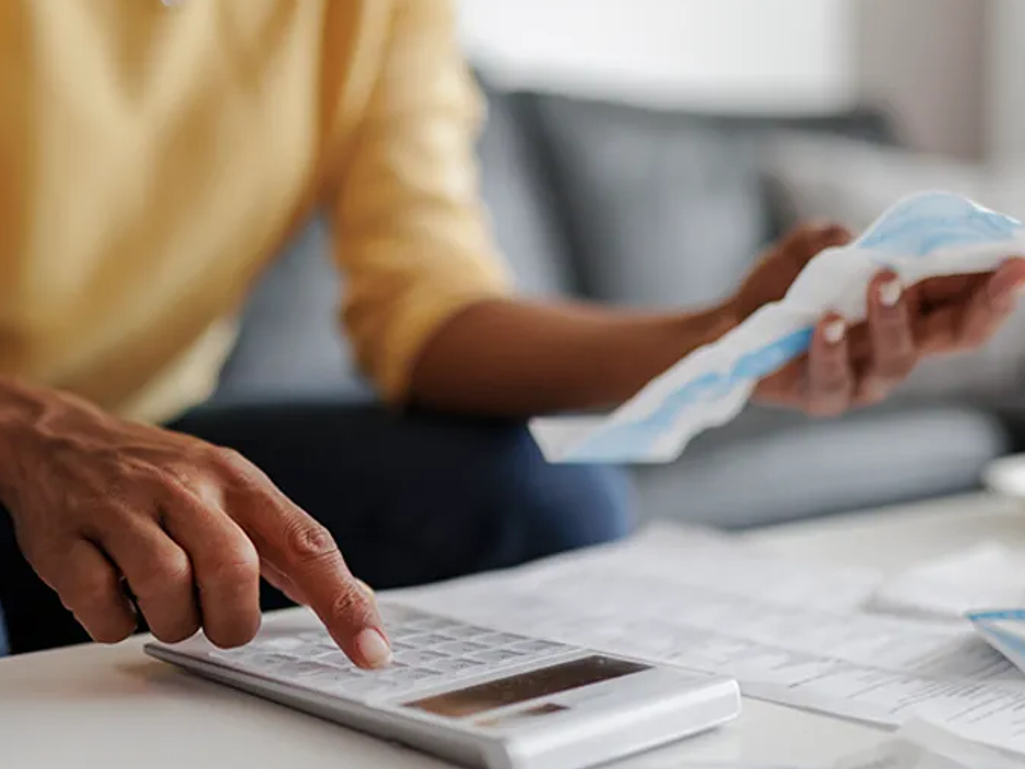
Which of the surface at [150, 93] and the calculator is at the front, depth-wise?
calculator

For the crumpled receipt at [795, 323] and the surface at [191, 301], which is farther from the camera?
surface at [191, 301]

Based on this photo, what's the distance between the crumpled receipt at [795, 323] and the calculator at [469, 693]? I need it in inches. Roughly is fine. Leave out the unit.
9

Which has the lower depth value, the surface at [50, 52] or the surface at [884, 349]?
surface at [884, 349]

